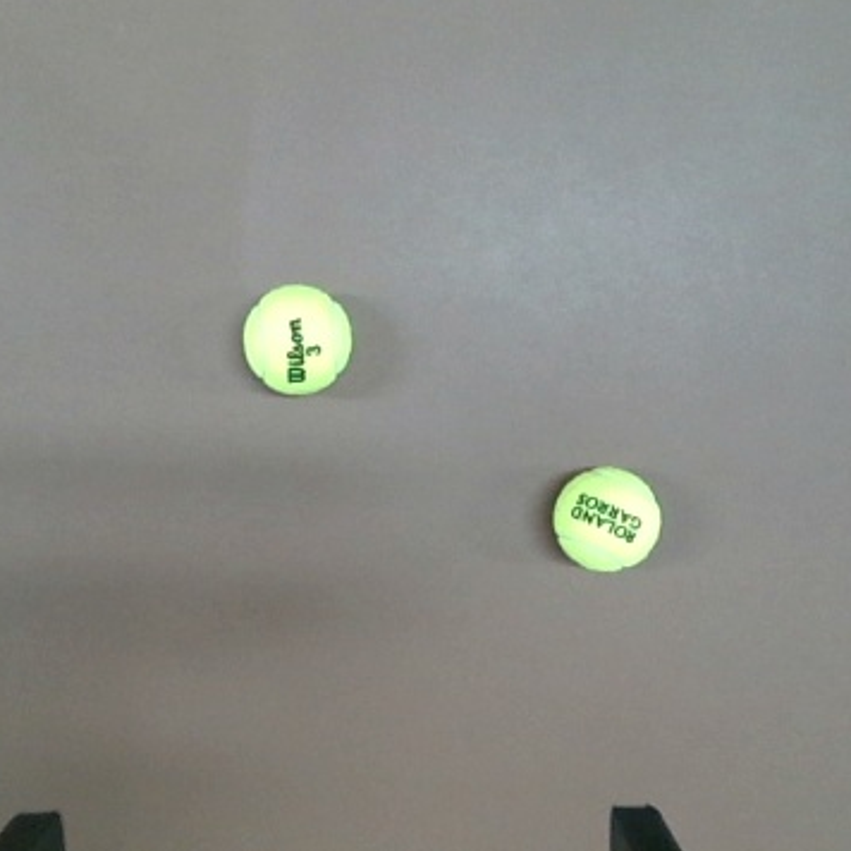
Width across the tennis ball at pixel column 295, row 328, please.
Probably around 66 mm.

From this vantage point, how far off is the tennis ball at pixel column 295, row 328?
Roughly 564 mm.

